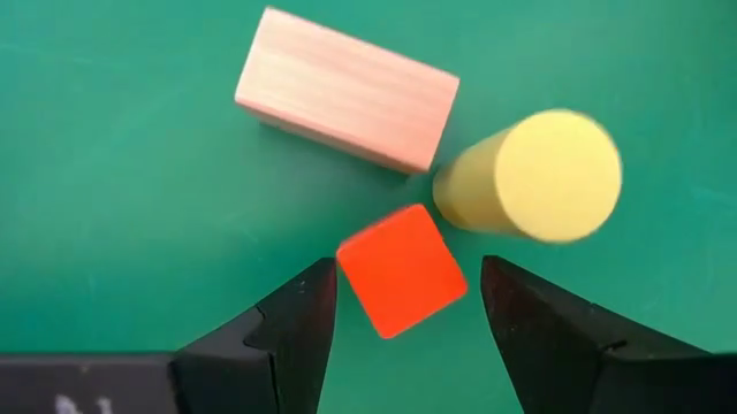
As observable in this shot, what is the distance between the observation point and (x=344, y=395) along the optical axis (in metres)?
0.13

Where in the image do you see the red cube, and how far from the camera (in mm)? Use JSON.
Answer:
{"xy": [402, 268], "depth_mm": 98}

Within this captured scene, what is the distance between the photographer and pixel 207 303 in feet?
0.42

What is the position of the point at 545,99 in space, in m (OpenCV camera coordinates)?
(0.064, -0.041, 0.136)

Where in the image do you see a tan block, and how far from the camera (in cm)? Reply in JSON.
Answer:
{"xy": [344, 104], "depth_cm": 10.3}

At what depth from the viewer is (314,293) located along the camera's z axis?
0.08 meters

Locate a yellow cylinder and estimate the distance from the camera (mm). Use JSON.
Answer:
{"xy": [532, 174], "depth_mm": 78}

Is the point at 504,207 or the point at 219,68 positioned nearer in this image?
the point at 504,207

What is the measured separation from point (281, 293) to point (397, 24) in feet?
0.34

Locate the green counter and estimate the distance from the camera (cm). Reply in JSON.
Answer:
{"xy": [115, 230], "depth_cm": 12.6}

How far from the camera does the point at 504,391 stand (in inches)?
5.44

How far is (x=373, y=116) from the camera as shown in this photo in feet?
0.34

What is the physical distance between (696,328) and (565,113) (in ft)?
0.41

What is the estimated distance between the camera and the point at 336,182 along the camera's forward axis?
0.13m

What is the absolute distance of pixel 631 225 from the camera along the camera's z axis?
0.14m

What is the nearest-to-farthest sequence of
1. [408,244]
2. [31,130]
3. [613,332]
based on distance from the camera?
[613,332]
[408,244]
[31,130]

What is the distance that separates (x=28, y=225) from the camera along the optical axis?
0.407 ft

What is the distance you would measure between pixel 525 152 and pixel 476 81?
0.07 metres

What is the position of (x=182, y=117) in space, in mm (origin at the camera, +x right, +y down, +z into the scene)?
(-65, -32, 127)

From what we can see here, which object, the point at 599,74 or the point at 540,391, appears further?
the point at 599,74

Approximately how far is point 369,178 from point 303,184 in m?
0.02
